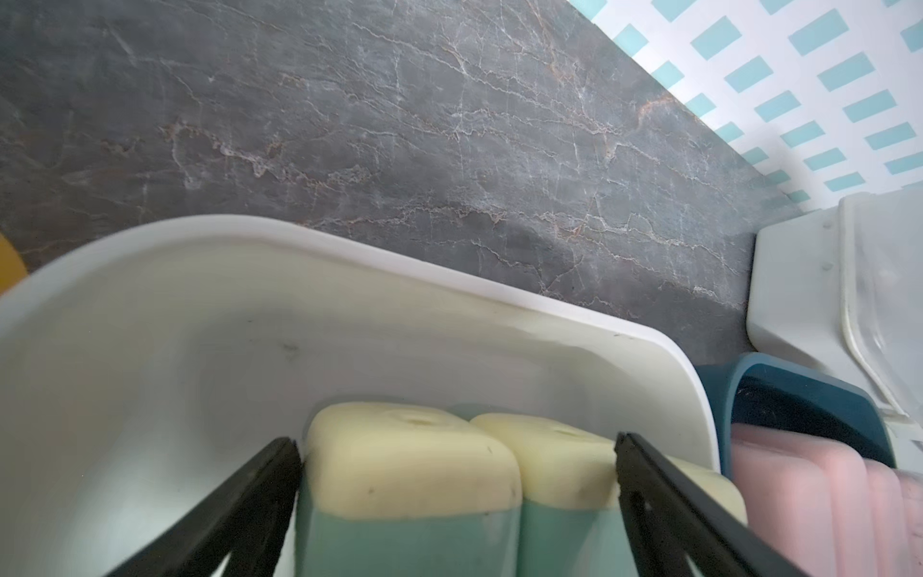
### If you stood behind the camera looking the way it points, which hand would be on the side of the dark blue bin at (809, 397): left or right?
right

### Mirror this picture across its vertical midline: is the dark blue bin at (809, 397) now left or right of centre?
left

